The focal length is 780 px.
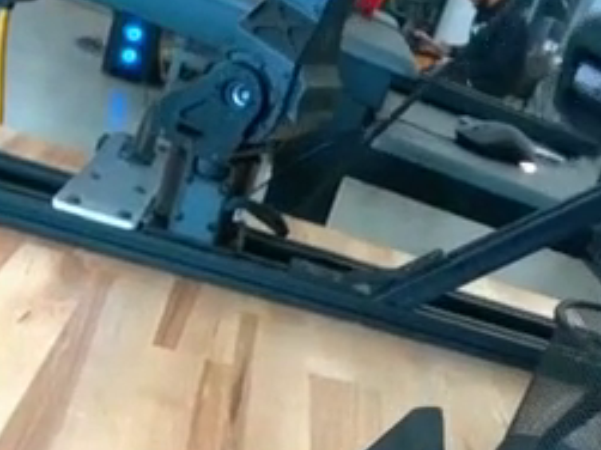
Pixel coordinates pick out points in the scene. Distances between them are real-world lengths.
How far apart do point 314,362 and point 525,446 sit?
13.7cm

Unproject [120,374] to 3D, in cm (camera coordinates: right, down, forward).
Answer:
(-8.6, 7.5, 40.5)

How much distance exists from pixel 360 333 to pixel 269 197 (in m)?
0.374

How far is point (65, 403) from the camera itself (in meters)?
0.371

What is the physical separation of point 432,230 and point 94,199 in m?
0.439

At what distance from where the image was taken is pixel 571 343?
385 millimetres

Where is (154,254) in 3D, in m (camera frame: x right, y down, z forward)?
(-0.089, 0.021, 0.525)

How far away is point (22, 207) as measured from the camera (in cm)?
51.5

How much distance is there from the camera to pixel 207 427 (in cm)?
38.3

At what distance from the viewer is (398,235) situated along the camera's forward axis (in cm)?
88.1

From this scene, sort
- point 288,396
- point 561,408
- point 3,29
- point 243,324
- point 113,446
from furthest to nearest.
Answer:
point 3,29 → point 243,324 → point 288,396 → point 561,408 → point 113,446

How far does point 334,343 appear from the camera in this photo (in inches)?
19.78

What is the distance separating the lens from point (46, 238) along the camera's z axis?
51.9 centimetres

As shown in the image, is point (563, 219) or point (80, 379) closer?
point (80, 379)

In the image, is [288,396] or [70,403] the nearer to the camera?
[70,403]

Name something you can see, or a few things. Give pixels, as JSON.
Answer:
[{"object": "dark mesh cup", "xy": [568, 436]}]

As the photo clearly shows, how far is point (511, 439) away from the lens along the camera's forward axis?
418mm

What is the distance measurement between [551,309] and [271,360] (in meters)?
0.303
